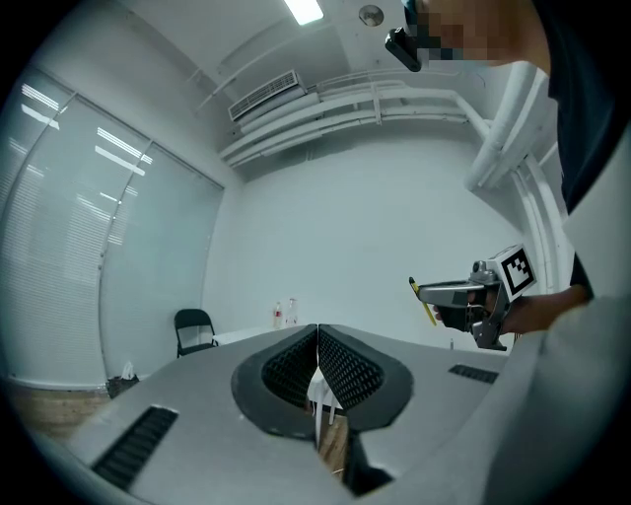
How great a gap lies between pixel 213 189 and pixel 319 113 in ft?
5.417

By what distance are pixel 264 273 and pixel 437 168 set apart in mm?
2085

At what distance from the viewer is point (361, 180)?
1393 mm

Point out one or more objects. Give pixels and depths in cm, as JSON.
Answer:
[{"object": "knife", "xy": [426, 302], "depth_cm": 20.6}]

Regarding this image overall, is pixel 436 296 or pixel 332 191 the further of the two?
pixel 332 191

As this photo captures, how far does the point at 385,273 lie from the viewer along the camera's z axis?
1.104 metres

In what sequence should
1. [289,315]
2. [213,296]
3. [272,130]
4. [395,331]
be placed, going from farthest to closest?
[213,296] > [272,130] > [289,315] > [395,331]

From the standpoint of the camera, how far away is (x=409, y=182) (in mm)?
1193

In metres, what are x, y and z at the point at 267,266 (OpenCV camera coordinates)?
(-0.534, 0.164, 1.555)

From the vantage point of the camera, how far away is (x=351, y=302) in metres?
1.150

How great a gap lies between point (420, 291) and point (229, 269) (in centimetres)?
207.7

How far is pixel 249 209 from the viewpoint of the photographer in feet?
6.369

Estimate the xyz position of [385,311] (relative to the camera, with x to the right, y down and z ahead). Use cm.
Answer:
(51.6, 45.5, 103.4)

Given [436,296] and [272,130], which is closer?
[436,296]

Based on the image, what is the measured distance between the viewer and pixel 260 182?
2.016 metres

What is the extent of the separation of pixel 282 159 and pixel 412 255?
6.945ft

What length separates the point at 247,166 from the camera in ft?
7.407

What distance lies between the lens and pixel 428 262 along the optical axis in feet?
3.251
